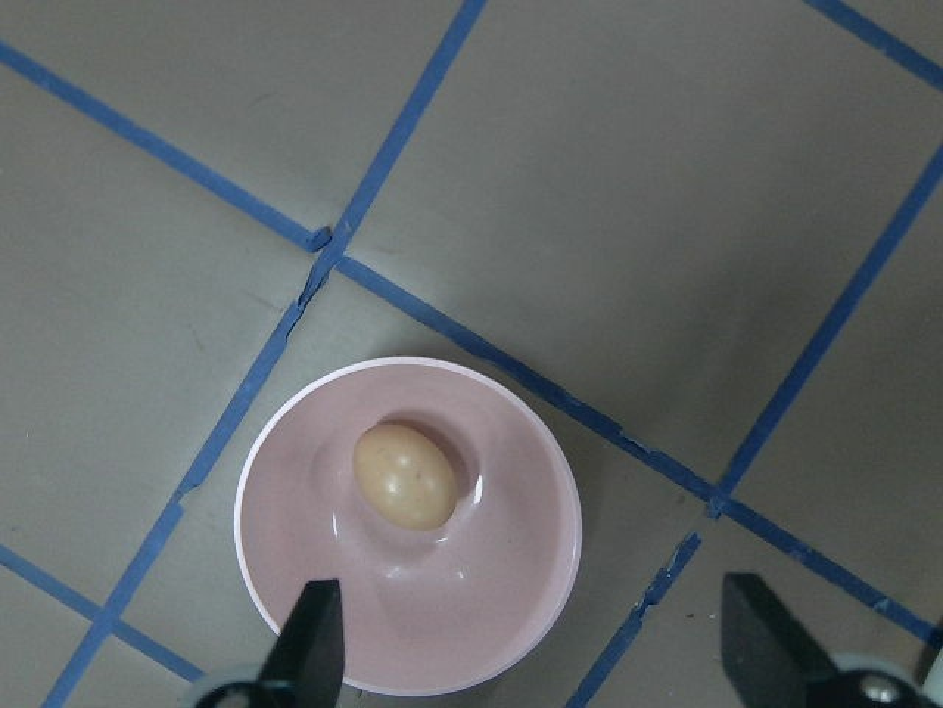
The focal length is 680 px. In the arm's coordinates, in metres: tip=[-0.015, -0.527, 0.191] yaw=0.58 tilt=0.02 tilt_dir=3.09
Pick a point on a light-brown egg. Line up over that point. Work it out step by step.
Light-brown egg: at (404, 475)
Spot straight below the gripper: (507, 441)
Gap right in the picture ≈ -0.049 m
Gap up in the picture ≈ -0.015 m
Picture right, in the arm's axes = (cos(yaw), sin(yaw)) = (cos(0.58), sin(0.58)) = (0.836, 0.548)
Picture up, in the arm's axes = (-sin(yaw), cos(yaw)) = (-0.548, 0.836)
Move = gap right × picture right + gap up × picture up = -0.049 × (0.836, 0.548) + (-0.015) × (-0.548, 0.836) = (-0.033, -0.039) m
Goal = tip + move = (-0.015, -0.527) + (-0.033, -0.039) = (-0.048, -0.566) m
Distance to move = √((-0.033)² + (-0.039)²) = 0.051 m
Lined up already (within 0.02 m)? 0.051 ≥ 0.02, so no
